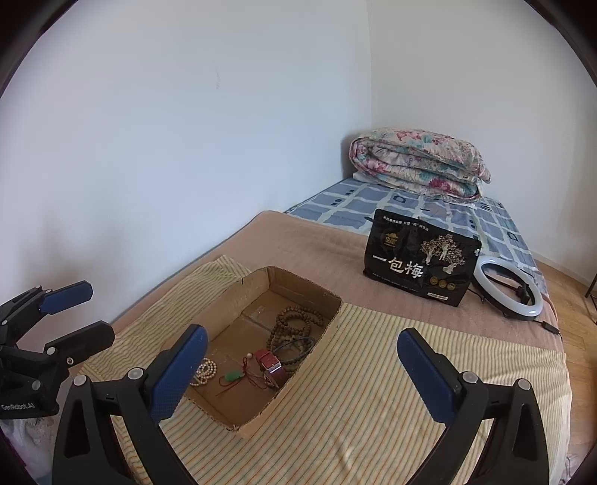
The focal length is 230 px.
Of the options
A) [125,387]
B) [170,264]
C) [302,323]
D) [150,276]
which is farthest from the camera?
[170,264]

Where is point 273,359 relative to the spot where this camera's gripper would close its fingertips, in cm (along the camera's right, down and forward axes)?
(-3.5, 9.1, 14.3)

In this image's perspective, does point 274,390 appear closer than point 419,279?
Yes

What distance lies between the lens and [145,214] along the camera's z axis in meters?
0.413

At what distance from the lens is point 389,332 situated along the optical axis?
36.2 cm

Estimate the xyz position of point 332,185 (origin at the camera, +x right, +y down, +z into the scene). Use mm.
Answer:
(168, -380, 1130)

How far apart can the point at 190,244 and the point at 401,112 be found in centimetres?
150.0

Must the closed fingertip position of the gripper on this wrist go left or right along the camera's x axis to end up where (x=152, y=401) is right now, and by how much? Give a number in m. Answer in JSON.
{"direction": "left", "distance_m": 0.051}

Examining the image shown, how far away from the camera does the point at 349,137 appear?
1.135 metres

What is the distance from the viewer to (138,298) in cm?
44.6

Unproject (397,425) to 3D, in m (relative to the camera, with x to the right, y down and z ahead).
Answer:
(0.132, 0.224, 0.227)

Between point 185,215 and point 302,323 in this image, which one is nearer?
point 302,323

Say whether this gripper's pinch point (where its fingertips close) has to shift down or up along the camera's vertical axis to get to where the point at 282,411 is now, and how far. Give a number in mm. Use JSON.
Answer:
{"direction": "down", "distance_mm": 170}

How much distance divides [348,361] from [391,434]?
0.443ft

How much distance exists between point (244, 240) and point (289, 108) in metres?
0.491

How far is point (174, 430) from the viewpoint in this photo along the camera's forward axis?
8.62 inches

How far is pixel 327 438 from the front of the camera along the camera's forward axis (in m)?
0.224

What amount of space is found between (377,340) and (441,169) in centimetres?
95.9

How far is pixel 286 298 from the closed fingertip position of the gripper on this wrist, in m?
0.308

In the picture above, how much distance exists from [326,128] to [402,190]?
1.585 ft

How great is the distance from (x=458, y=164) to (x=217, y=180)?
1010 mm

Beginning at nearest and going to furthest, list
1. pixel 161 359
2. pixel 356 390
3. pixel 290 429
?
pixel 161 359 → pixel 290 429 → pixel 356 390

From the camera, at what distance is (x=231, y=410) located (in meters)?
0.254

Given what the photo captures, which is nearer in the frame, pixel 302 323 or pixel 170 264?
pixel 302 323

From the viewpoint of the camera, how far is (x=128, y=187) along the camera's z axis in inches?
14.02

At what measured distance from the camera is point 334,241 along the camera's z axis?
24.20 inches

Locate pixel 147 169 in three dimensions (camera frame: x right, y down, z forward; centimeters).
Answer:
(-32.2, -18.9, 38.0)
